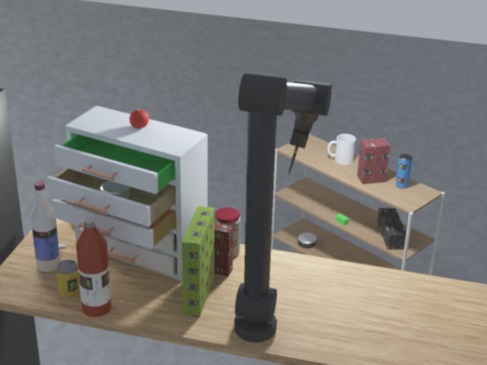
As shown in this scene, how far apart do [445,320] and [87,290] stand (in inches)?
41.56

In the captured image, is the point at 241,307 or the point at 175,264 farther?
the point at 175,264

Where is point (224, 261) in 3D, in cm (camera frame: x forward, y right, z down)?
(271.1, -5.8, 24.8)

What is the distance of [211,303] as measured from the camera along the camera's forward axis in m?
2.62

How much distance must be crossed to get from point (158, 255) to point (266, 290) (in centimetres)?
43.2

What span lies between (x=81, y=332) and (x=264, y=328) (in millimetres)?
1485

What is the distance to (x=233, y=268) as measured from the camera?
2777 millimetres

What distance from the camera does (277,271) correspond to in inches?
108.84

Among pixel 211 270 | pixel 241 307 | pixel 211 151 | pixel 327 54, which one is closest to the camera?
pixel 241 307

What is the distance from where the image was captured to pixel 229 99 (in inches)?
228.41

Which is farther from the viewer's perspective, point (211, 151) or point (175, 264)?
point (211, 151)

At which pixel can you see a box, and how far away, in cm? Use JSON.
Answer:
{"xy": [198, 261], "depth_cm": 245.9}

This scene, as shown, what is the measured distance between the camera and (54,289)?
2.66 metres

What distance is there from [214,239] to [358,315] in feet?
1.62

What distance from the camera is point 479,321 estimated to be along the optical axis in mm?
2573

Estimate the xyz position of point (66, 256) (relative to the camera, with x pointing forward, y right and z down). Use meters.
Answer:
(2.812, -0.573, 0.240)

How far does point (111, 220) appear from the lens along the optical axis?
254.9cm

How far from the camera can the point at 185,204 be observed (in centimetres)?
259.4
